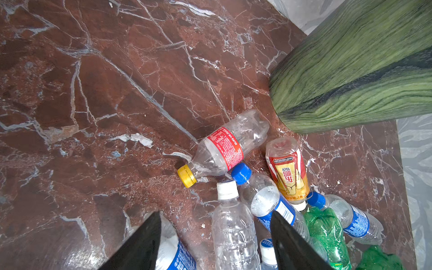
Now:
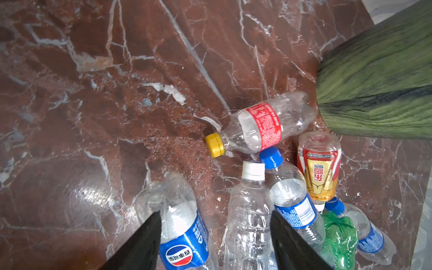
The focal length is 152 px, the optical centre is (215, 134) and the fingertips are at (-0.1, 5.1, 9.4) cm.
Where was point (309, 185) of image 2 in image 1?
[285, 188]
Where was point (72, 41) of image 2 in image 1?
[38, 120]
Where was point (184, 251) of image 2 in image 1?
out of view
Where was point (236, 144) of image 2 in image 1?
[208, 169]
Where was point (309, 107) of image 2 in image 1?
[261, 121]
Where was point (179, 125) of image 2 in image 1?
[150, 166]
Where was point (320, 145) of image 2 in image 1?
[282, 149]
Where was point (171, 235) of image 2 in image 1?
out of view
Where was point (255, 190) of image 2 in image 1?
[233, 207]
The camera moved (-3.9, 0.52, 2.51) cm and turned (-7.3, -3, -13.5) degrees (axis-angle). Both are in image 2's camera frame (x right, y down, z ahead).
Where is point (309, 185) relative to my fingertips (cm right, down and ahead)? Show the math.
In image 1: (285, 188)
Lens distortion: small
With the camera's turn undone = (285, 188) rotated by (7.3, 3, 13.5) degrees = (279, 183)
Parallax in x = 279 - 309 = -30 px
Pixels from centre = 279 - 215 = 64 px
Depth = (focal length * move right - pixels from centre * move ahead) / parallax = (152 * (-3.9) - 64 * 2.51) / (-30) = (-592.8 - 160.64) / (-30) = -753.44 / (-30) = 25.1 cm
Right of the camera ~ 15.7 cm
Down from the camera ~ 7.9 cm
From the fingertips = (right, down, depth) - fingertips = (15.7, 7.9, 25.1) - (-0.1, 5.1, 9.4) = (15.8, 2.8, 15.7) cm
Would closing now pinch that exact spot? no
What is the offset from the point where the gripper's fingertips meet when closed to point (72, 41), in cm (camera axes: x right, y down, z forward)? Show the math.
In image 1: (38, 120)
Lens distortion: small, but non-square pixels can throw off triangulation
Depth by eye ~ 16.3 cm
Right of the camera ~ -15.4 cm
Down from the camera ~ -9.3 cm
From the fingertips = (right, down, depth) - fingertips = (-15.4, -9.3, 16.3) - (-0.1, 5.1, 9.4) = (-15.3, -14.4, 6.9) cm
Would closing now pinch that exact spot? no
